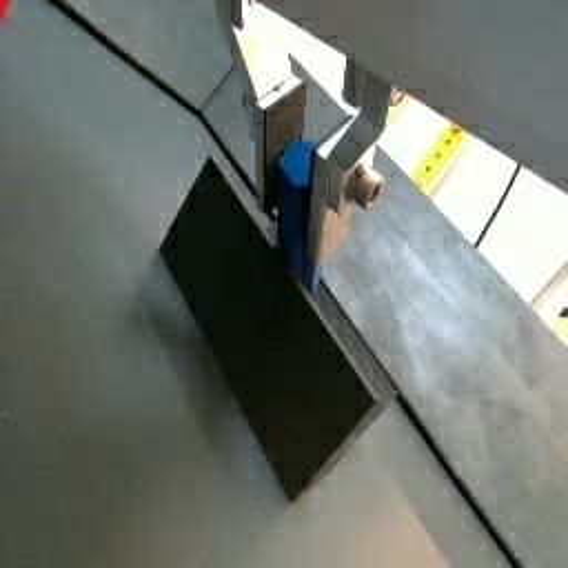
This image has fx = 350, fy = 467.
Does point 493,333 lie beyond 90 cm of the camera?
=> no
how much deeper in the frame is point 526,247 than point 27,418
Use cm.
=> 39.0 cm
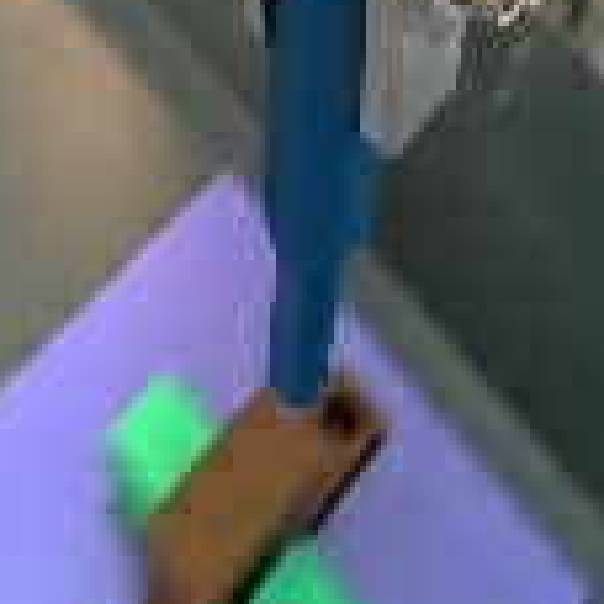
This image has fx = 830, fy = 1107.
Does point 151,564 lie beyond 10 cm of the camera?
=> yes
how much deeper in the frame is point 145,55 than point 246,458
Use cm.
=> 22.8 cm
